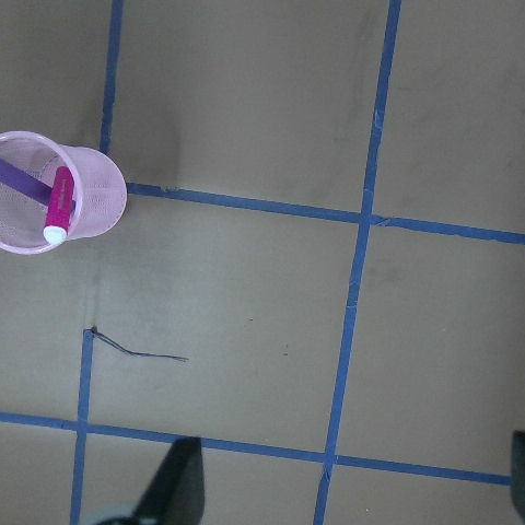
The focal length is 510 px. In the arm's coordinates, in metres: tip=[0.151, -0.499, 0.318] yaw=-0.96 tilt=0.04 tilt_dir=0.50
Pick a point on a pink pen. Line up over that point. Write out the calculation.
Pink pen: pixel (57, 221)
Going straight down, the gripper lands at: (330, 302)
Gap right in the picture ~ -0.194 m
Gap up in the picture ~ 0.078 m
Picture right, in the arm's axes = (cos(yaw), sin(yaw)) = (cos(-0.96), sin(-0.96)) = (0.574, -0.819)
Picture up, in the arm's axes = (-sin(yaw), cos(yaw)) = (0.819, 0.574)
Move = gap right * picture right + gap up * picture up = -0.194 * (0.574, -0.819) + 0.078 * (0.819, 0.574) = (-0.047, 0.204) m
Goal = tip + move = (0.151, -0.499) + (-0.047, 0.204) = (0.104, -0.295) m
Length of the move = sqrt((-0.047)**2 + 0.204**2) = 0.209 m
Lined up before moving (within 0.02 m)? 0.209 >= 0.02, so no
